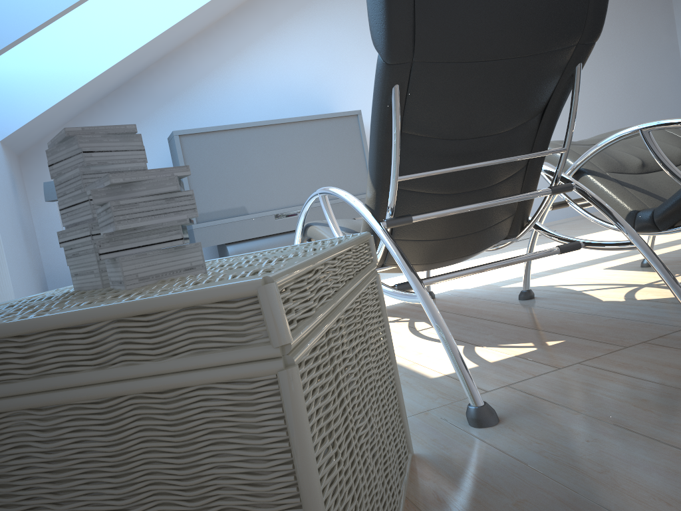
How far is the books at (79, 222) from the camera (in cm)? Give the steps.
Opposite edges: (87, 127), (109, 287)
True size ≈ 31.2 cm
Apparent size = √((109 − 87)² + (287 − 127)²) = 162 px
Focal length ≈ 590 px
Distance from the camera = focal length × true size / apparent size = 590 × 31.2 / 162 = 113.6 cm
